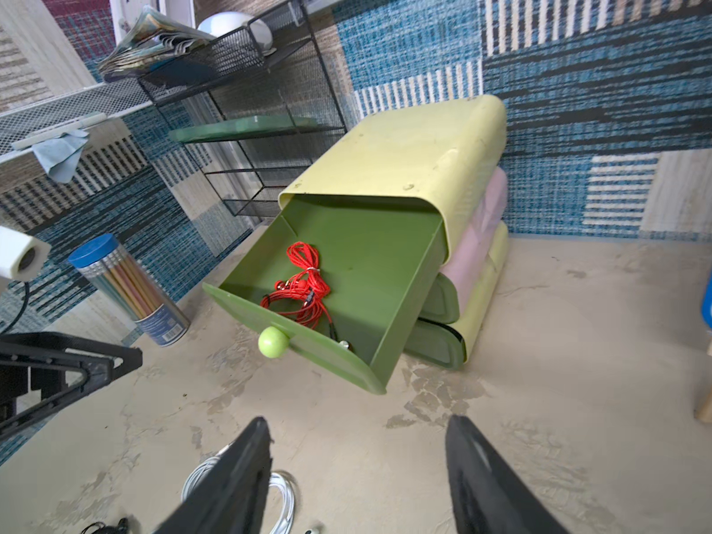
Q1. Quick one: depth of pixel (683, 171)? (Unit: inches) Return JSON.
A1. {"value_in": 14.9}

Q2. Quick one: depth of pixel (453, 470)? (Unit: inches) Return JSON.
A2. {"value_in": 3.5}

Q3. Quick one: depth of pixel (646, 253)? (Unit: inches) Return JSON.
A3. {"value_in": 15.7}

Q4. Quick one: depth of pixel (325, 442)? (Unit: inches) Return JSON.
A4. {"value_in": 14.0}

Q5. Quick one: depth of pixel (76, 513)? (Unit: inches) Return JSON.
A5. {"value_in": 15.3}

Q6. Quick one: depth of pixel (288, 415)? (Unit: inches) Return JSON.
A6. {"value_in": 15.6}

